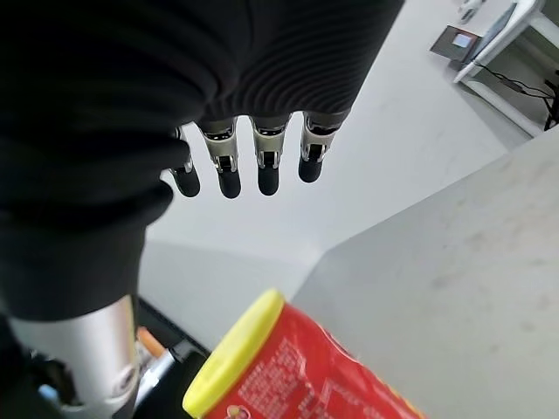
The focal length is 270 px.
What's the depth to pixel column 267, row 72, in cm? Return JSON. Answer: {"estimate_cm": 6.9}
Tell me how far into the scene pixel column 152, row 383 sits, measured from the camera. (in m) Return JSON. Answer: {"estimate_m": 0.621}
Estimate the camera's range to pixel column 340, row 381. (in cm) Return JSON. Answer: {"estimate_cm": 8.4}
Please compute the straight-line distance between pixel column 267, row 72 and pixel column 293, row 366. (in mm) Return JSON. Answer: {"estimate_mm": 82}
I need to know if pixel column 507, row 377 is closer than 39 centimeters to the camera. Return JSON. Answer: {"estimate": true}
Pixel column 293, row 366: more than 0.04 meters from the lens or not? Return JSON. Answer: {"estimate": true}
